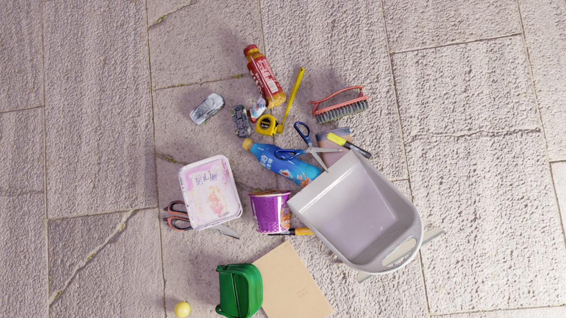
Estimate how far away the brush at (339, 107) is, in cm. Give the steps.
Edge pixels: (312, 114), (367, 95)
Real size parallel to the image plane ~ 15.0 cm
Apparent size = sqrt((367 - 312)**2 + (114 - 95)**2) = 58 px
Focal length ~ 410 px
Depth = focal length * real size / apparent size = 410 * 15.0 / 58 = 106.0 cm
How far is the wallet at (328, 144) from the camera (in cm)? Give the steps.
Edge pixels: (320, 132), (329, 167)
Real size parallel to the image plane ~ 9.3 cm
Apparent size = sqrt((329 - 320)**2 + (167 - 132)**2) = 36 px
Depth = focal length * real size / apparent size = 410 * 9.3 / 36 = 105.9 cm
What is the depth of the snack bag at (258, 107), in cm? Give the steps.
Edge pixels: (265, 100), (249, 119)
Real size parallel to the image plane ~ 6.6 cm
Apparent size = sqrt((265 - 249)**2 + (119 - 100)**2) = 25 px
Depth = focal length * real size / apparent size = 410 * 6.6 / 25 = 108.2 cm
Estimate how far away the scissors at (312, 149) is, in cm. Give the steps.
Edge pixels: (296, 121), (339, 151)
Real size parallel to the image plane ~ 13.2 cm
Apparent size = sqrt((339 - 296)**2 + (151 - 121)**2) = 52 px
Depth = focal length * real size / apparent size = 410 * 13.2 / 52 = 104.1 cm
